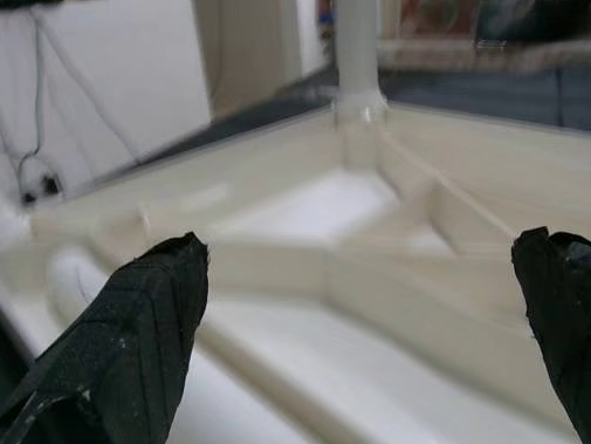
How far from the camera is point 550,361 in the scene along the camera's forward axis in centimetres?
8.8

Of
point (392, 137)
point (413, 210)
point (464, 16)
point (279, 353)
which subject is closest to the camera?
point (279, 353)

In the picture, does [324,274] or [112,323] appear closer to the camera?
[112,323]

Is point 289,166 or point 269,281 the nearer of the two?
point 269,281

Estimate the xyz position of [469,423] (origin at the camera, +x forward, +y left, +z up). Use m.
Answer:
(0.153, -0.056, -0.065)

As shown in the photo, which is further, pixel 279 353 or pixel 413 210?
pixel 413 210

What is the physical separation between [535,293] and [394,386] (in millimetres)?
87

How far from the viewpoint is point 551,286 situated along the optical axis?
0.286 ft

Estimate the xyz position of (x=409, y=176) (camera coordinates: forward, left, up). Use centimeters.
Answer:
(32.0, -7.7, 3.1)

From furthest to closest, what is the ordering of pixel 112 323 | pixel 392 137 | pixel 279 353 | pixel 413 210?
pixel 392 137 → pixel 413 210 → pixel 279 353 → pixel 112 323

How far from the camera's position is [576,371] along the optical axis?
8.0cm

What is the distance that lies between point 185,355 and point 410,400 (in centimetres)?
9.9

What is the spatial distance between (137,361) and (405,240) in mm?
191

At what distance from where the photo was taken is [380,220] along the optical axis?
0.784 ft

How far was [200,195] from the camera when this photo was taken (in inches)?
11.94

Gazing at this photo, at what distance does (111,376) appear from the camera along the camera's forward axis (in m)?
0.064

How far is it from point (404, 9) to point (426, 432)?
1027 mm

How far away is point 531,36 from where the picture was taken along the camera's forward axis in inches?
35.96

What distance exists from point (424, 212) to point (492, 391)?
0.120m

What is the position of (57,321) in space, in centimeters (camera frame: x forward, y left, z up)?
(19.8, 9.6, -4.0)

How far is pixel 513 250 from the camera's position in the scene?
10.6 centimetres

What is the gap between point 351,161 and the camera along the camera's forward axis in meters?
0.369

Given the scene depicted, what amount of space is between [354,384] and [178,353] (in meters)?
0.097
